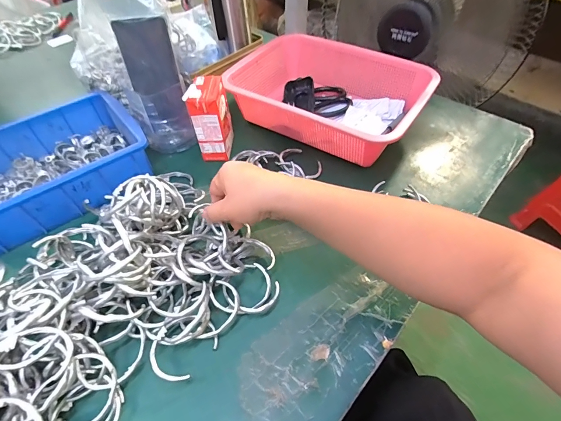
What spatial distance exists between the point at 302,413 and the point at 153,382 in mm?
144

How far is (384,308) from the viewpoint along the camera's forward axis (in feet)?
1.167

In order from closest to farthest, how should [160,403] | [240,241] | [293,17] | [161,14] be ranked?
[160,403]
[240,241]
[161,14]
[293,17]

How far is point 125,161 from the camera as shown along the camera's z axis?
0.443 m

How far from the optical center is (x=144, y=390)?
30.9cm

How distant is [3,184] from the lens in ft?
1.573

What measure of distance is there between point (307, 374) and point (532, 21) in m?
0.637

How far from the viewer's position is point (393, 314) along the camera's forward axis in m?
0.351

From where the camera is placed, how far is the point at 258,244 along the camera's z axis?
1.307ft

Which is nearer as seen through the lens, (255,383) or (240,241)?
(255,383)

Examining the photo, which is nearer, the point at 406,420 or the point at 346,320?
the point at 346,320

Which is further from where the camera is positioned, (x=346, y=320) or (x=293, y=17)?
(x=293, y=17)

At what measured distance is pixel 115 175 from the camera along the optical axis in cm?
44.5

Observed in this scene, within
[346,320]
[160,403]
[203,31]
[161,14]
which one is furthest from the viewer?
[203,31]

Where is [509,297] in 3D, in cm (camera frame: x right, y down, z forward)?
(16.9, 6.4, 24.0)

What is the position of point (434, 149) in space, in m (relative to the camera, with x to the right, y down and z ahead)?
(0.243, -0.096, 0.515)

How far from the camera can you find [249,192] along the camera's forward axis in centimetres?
32.0

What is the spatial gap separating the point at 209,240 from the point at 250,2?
68.47 inches

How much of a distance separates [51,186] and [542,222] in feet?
4.809

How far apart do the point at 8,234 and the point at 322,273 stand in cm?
38.9

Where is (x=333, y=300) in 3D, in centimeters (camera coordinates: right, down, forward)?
(5.9, 9.9, 36.1)

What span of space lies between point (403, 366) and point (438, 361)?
1.633 ft

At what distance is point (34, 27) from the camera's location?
815 millimetres
